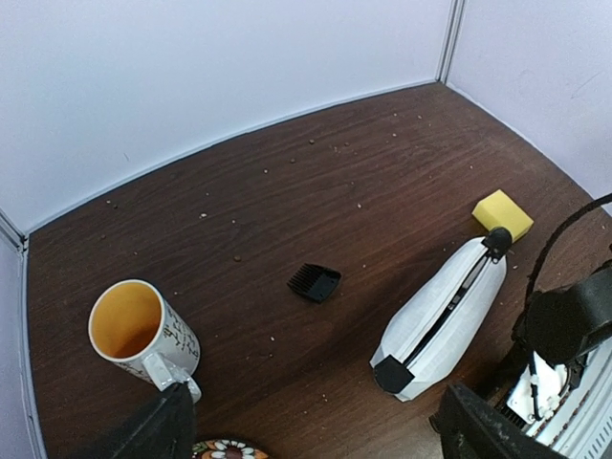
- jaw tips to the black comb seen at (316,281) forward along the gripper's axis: 29.9 cm
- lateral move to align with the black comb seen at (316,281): Left by 0.3 cm
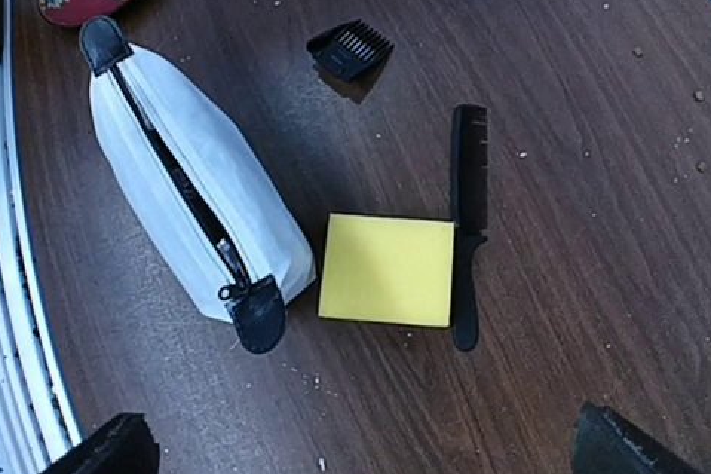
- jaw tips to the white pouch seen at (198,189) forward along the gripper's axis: 19.4 cm
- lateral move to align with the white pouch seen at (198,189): Left by 9.4 cm
